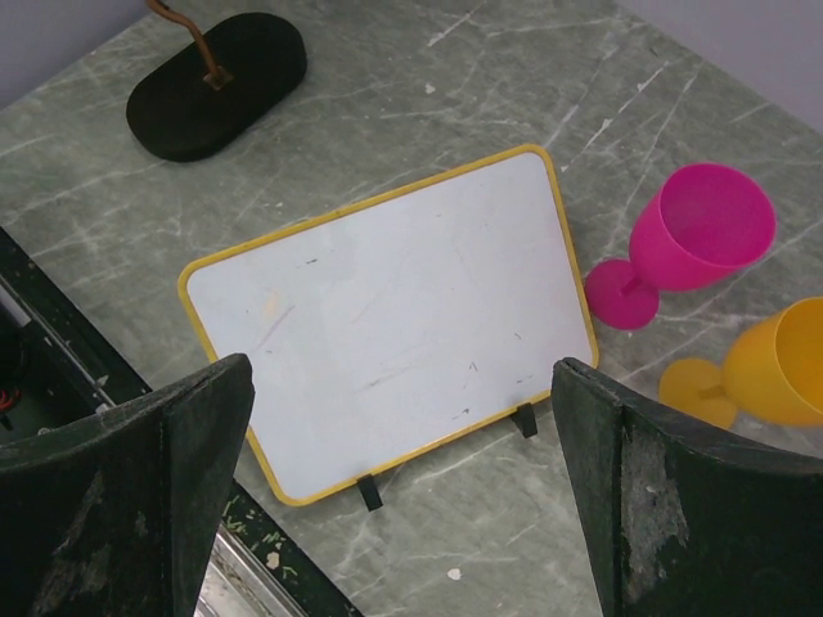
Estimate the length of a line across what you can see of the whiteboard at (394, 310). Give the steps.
True span: about 20.8 cm
Edges: (356, 204), (442, 442)
Span in the image = sqrt((442 - 356)^2 + (442 - 204)^2) = 253 px
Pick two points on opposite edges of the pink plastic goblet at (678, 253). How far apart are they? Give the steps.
True span: about 7.4 cm
Edges: (649, 202), (698, 287)
Span in the image = sqrt((698 - 649)^2 + (287 - 202)^2) = 98 px
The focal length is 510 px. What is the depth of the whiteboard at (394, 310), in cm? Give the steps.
Depth = focal length * true span / span in the image = 510 * 20.8 / 253 = 41.9 cm
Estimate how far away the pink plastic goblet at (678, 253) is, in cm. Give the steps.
Depth = focal length * true span / span in the image = 510 * 7.4 / 98 = 38.5 cm
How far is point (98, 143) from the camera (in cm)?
54.5
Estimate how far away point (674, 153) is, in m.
0.565
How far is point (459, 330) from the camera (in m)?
0.412
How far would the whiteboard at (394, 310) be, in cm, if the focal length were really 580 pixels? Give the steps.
Depth = focal length * true span / span in the image = 580 * 20.8 / 253 = 47.7 cm
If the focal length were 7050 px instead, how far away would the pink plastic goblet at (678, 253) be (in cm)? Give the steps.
Depth = focal length * true span / span in the image = 7050 * 7.4 / 98 = 532.3 cm
